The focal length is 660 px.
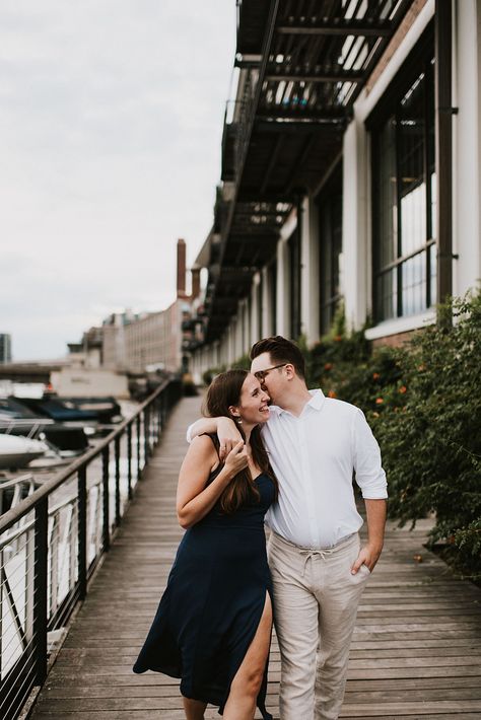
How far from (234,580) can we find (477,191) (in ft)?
17.0

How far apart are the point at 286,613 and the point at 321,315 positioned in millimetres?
11870

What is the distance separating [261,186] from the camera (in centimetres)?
1426

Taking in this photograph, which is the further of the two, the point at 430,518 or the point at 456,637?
the point at 430,518

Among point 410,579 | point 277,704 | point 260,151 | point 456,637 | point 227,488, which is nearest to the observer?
point 227,488

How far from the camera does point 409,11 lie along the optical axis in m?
8.23

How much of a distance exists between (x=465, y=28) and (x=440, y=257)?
2289mm

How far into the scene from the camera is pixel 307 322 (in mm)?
14281

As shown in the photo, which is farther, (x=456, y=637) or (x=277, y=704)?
(x=456, y=637)

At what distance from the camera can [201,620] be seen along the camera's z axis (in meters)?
2.54

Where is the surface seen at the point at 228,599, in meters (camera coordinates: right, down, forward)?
(-0.05, 0.93, 2.55)

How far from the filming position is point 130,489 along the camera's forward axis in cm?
888

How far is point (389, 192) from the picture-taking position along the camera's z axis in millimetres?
9992

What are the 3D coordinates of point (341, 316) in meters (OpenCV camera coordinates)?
(1.67, -0.71, 10.86)

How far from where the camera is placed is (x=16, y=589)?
5375 mm

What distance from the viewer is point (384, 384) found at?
7895 millimetres

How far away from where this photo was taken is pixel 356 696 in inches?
138

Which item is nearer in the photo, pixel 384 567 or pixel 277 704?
pixel 277 704

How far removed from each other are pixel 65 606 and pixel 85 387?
220 feet

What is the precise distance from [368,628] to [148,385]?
31.8 meters

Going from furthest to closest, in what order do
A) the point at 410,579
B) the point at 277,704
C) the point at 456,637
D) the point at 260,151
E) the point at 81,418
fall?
1. the point at 81,418
2. the point at 260,151
3. the point at 410,579
4. the point at 456,637
5. the point at 277,704

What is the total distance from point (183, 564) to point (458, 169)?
18.6 feet

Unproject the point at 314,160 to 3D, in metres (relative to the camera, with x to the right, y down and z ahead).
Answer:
(1.43, -3.88, 12.77)
